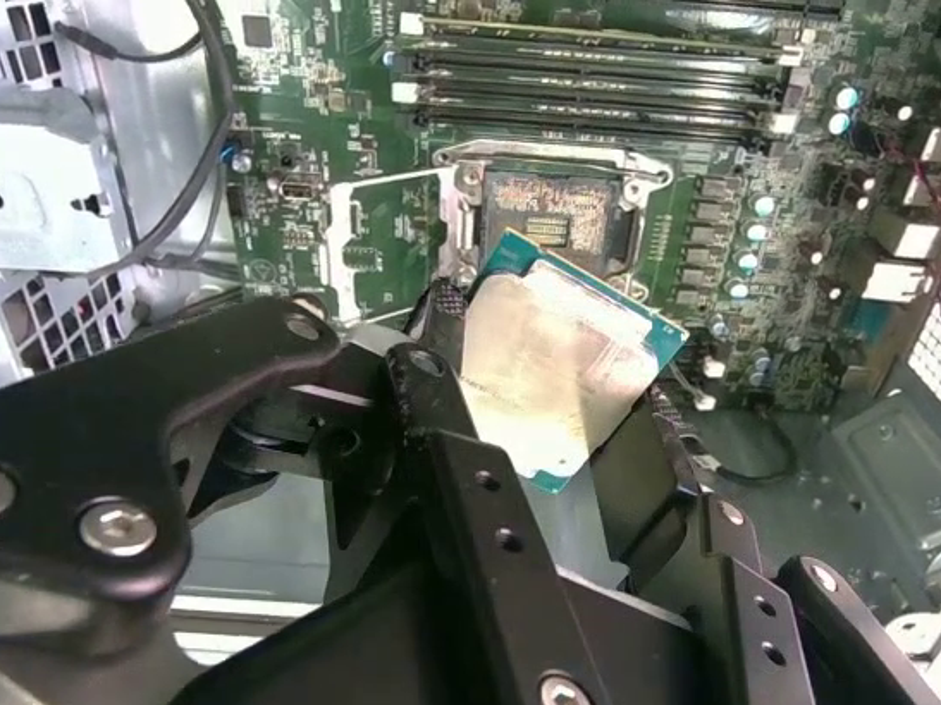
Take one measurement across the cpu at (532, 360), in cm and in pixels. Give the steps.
Actual size ≈ 4.0 cm
Edges: (465, 320), (625, 415)
Size in pixels = √((625 - 465)² + (415 - 320)²) = 186 px
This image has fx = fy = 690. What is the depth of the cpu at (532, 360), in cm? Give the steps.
Distance from the camera = focal length × actual size / size in pixels = 690 × 4.0 / 186 = 14.8 cm
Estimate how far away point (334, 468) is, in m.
0.108
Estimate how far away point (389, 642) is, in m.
0.068
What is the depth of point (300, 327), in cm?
10.4
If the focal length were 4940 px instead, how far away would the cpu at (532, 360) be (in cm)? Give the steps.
Distance from the camera = focal length × actual size / size in pixels = 4940 × 4.0 / 186 = 106.2 cm
